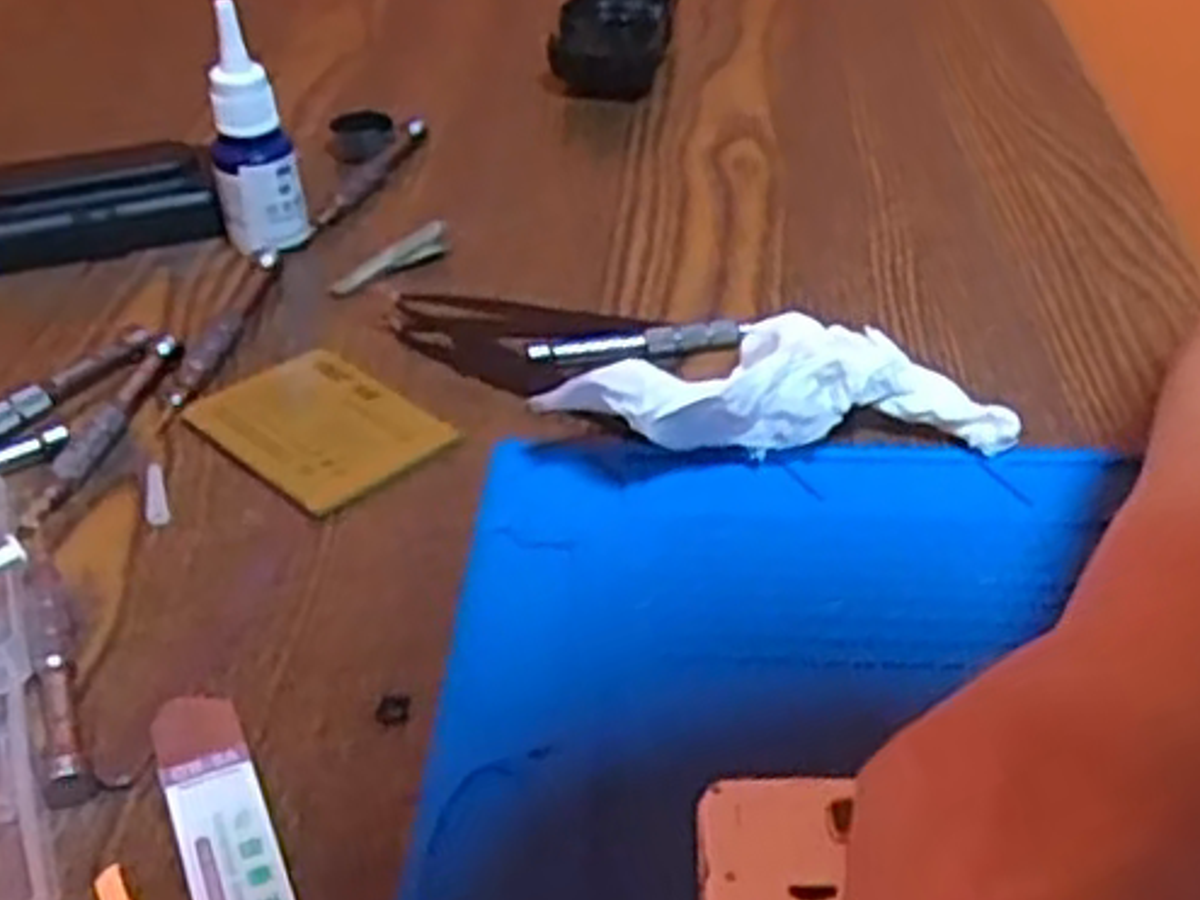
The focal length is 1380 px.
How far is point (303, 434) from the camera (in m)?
0.446
